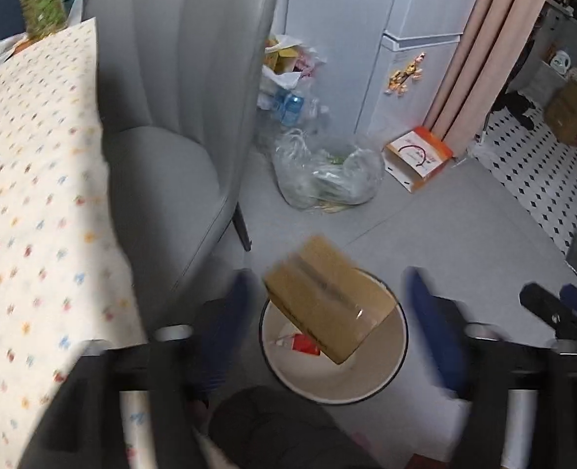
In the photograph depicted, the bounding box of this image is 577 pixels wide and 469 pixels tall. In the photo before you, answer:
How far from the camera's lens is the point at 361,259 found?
98.8 centimetres

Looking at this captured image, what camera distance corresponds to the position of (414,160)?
42.72 inches

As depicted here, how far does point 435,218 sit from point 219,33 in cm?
101.6

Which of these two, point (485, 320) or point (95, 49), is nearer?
point (95, 49)

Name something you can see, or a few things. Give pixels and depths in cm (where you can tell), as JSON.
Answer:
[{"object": "bin", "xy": [391, 372], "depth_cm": 43.1}, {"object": "cardboard box", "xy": [330, 305]}]

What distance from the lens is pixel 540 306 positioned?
14.2 cm

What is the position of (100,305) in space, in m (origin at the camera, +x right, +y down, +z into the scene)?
(-0.114, 0.045, 0.154)

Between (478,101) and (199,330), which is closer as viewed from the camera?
(199,330)

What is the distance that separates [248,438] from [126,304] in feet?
0.708

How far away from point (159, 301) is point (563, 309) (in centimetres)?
50.0

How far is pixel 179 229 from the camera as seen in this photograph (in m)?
0.508

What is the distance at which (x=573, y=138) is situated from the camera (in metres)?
1.463

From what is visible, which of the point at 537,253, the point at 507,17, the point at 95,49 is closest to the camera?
the point at 95,49

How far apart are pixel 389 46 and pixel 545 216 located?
123.1cm

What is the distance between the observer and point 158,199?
1.749ft

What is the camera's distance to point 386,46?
70.6 centimetres

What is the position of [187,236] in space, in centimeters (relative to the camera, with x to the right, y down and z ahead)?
(-17.5, 0.7, 50.3)

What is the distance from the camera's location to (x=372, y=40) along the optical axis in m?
0.727
